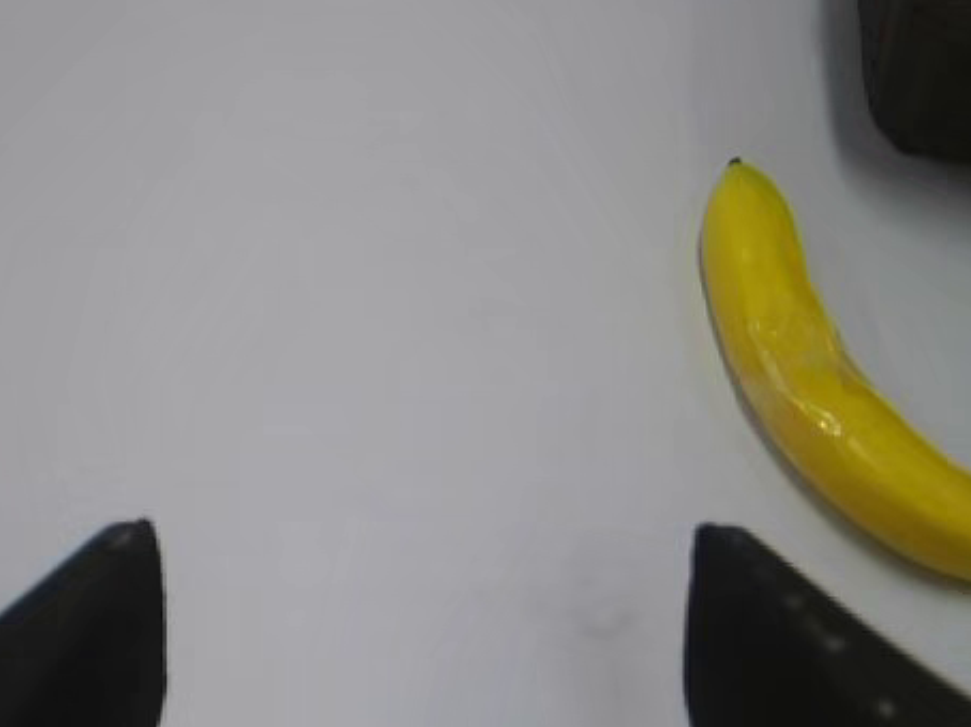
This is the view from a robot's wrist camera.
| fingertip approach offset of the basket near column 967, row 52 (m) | 0.324 |
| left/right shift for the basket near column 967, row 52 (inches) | right by 8.5 |
